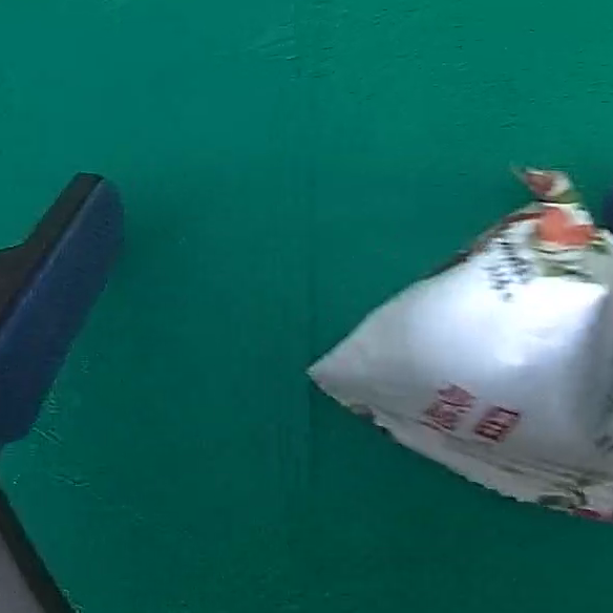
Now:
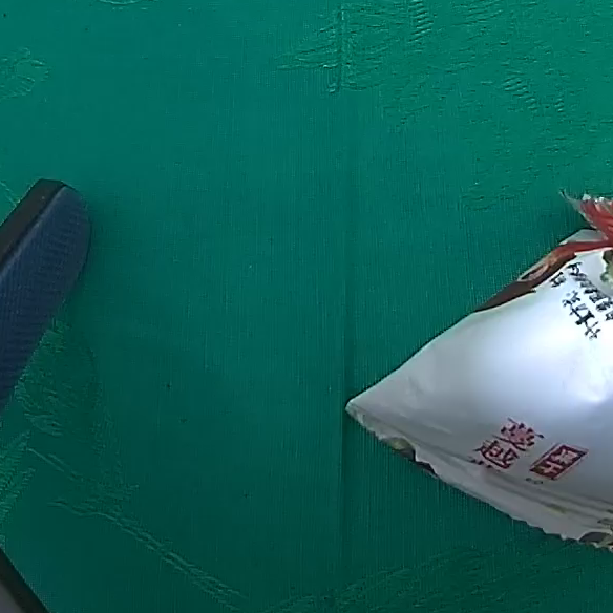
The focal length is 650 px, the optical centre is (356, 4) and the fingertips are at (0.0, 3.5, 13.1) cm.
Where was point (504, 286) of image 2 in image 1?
[450, 258]
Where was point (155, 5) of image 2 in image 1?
[130, 11]
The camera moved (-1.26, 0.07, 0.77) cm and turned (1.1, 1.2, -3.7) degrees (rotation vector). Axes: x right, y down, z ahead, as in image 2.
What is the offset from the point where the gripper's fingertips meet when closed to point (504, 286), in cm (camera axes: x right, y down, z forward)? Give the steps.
In image 1: (450, 258)
Lens distortion: too large to triangulate
Estimated depth ≈ 10.4 cm
Right of the camera ≈ 2.6 cm
Down from the camera ≈ 4.9 cm
Offset = (right, down, depth) - fingertips = (2.6, 4.9, 10.4) - (0.0, 3.5, 13.1) = (2.6, 1.4, -2.7) cm
Would the fingertips close on that exact spot? maybe
